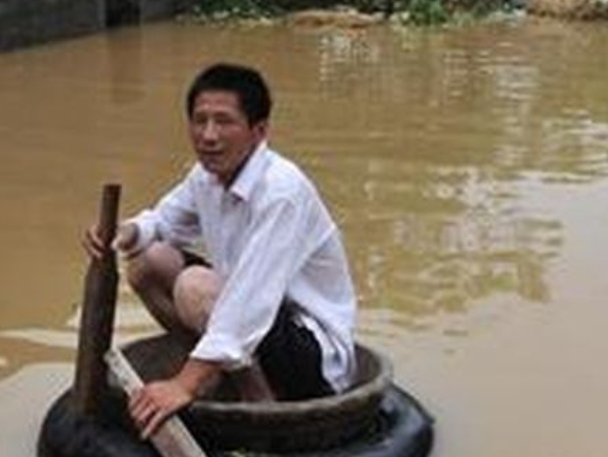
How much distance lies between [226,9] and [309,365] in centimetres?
1447

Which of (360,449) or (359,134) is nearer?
(360,449)

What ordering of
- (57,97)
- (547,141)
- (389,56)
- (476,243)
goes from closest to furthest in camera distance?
(476,243)
(547,141)
(57,97)
(389,56)

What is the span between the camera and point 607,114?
9653mm

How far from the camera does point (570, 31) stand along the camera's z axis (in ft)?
49.6

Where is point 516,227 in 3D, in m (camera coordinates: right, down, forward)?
(1.03, 0.00, 6.43)

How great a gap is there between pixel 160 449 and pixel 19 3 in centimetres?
1187

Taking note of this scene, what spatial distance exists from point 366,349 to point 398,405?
0.62 ft

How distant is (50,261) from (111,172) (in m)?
1.90

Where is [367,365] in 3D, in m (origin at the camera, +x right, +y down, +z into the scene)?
(0.18, 0.39, 3.81)

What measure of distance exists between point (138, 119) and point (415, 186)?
286cm

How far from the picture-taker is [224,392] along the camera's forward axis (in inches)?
144

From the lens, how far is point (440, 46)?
46.0 feet

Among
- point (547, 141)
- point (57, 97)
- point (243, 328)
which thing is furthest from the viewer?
point (57, 97)

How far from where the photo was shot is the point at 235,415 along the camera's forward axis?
11.0 feet

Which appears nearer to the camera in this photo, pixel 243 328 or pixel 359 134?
pixel 243 328

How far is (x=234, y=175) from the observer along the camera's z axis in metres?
3.49

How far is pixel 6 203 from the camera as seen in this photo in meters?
6.91

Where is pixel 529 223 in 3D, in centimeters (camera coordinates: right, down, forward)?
(110, -2, 651)

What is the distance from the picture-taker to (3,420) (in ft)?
13.6

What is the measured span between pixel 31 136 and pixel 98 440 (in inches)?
222

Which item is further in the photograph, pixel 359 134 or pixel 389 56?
pixel 389 56

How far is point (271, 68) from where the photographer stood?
12299 millimetres
